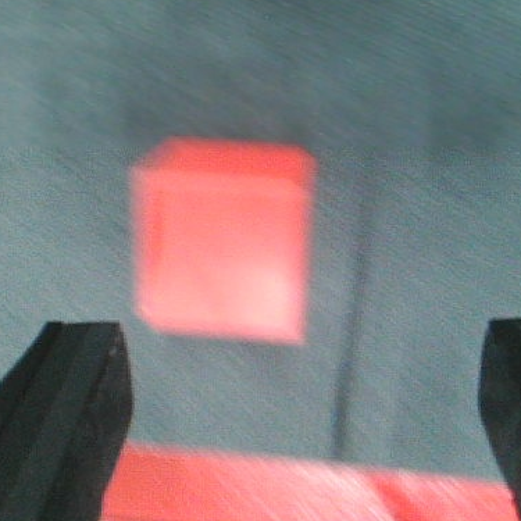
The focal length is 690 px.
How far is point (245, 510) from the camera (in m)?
0.19
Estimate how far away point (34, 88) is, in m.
0.17
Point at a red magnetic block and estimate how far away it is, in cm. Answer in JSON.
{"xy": [221, 209], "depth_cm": 14.2}
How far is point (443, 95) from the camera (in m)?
0.16
